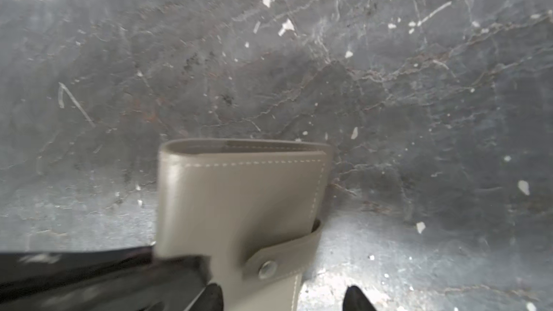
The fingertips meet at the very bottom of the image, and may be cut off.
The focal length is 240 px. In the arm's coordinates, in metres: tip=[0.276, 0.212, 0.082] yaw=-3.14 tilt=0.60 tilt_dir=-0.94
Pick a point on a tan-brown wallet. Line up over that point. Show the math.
Tan-brown wallet: pixel (207, 195)
Spot straight below the gripper: (327, 242)
Offset right in the picture ≈ -0.026 m
Offset up in the picture ≈ 0.037 m
Picture right, in the arm's axes = (cos(yaw), sin(yaw)) = (cos(-3.14), sin(-3.14)) = (-1.000, -0.002)
Picture up, in the arm's axes = (-sin(yaw), cos(yaw)) = (0.002, -1.000)
Move = offset right · picture right + offset up · picture up = -0.026 · (-1.000, -0.002) + 0.037 · (0.002, -1.000) = (0.026, -0.037) m
New position = tip + move = (0.276, 0.212) + (0.026, -0.037) = (0.302, 0.175) m
Distance to move = √(0.026² + (-0.037)²) = 0.045 m
Lined up to begin with (within 0.02 m)? 0.045 ≥ 0.02, so no
